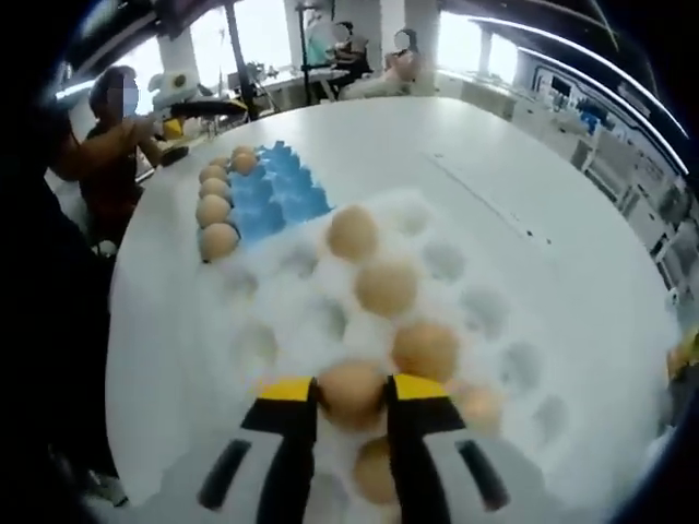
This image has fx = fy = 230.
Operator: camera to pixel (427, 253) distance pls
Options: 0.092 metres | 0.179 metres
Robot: 0.179 metres
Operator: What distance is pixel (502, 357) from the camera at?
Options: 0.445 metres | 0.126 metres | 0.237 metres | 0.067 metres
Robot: 0.126 metres
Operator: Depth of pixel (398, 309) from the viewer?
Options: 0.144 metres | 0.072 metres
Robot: 0.144 metres
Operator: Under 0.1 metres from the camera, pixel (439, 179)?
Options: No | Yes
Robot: No
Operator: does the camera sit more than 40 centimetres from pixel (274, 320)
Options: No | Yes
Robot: No
